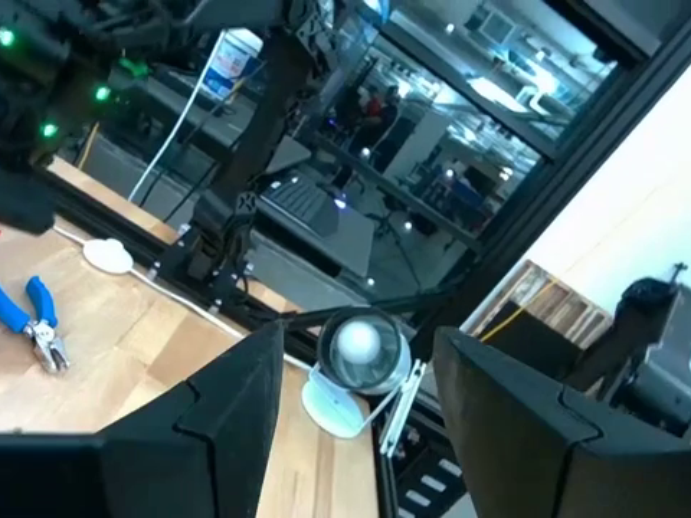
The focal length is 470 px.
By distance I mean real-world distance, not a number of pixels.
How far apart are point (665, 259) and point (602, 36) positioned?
1.626 meters

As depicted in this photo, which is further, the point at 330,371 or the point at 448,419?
the point at 330,371

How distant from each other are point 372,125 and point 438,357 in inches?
140.49

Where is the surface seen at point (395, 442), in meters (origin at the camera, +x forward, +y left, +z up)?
(0.708, -0.074, -0.278)

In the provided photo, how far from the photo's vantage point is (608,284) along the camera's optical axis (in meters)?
3.411

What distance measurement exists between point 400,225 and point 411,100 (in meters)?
0.943

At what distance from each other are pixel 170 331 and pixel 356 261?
0.647 meters

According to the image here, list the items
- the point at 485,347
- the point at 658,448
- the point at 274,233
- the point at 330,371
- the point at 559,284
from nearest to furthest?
1. the point at 658,448
2. the point at 485,347
3. the point at 330,371
4. the point at 274,233
5. the point at 559,284

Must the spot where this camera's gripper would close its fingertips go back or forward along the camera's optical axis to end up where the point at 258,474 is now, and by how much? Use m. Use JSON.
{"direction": "back", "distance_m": 0.028}

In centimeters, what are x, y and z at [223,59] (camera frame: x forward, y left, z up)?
(135.1, 35.9, 58.7)

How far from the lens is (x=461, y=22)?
136.41 inches

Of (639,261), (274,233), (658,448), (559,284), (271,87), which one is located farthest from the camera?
(559,284)

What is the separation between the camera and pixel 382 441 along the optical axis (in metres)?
0.706

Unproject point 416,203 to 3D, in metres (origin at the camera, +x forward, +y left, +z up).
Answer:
(3.694, -0.550, 0.431)

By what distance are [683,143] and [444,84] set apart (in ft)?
5.030

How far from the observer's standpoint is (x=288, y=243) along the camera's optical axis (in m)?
1.132

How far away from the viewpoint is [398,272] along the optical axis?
3.828 meters

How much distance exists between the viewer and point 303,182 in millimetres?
1488

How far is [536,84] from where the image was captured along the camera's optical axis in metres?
3.599

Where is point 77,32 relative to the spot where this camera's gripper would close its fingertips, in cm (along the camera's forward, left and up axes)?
(21.6, 19.8, 18.6)

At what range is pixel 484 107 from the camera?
142.59 inches

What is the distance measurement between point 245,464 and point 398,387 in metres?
0.618

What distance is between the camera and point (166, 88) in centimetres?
113.4

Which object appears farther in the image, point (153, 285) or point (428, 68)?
point (428, 68)

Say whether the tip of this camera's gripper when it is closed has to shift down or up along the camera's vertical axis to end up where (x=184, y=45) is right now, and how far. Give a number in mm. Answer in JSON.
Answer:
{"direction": "up", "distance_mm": 200}

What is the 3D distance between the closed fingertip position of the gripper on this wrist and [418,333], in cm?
65.4
